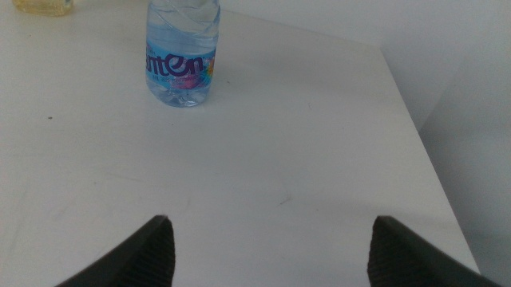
How far off is the bottle located at <184, 20> from the fingertips in each gripper direction, in mm? Roughly is fine. Digits only. Positive means right and up and forward. Answer: -71, 62, 236
